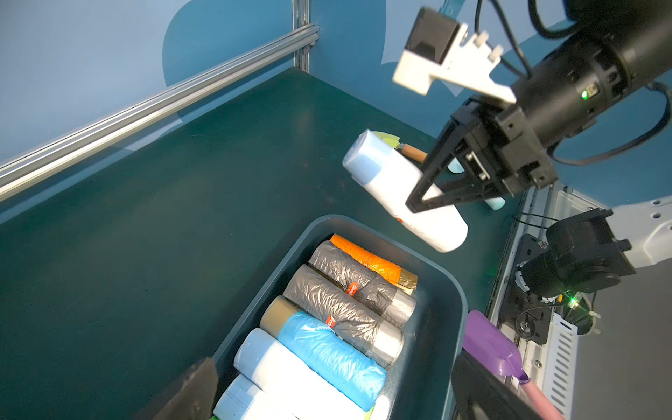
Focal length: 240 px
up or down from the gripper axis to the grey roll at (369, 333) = down
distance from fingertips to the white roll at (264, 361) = 7.5 in
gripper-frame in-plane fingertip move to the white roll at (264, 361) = left 2.8 in / down 5.7 in
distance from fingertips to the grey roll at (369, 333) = 7.6 in
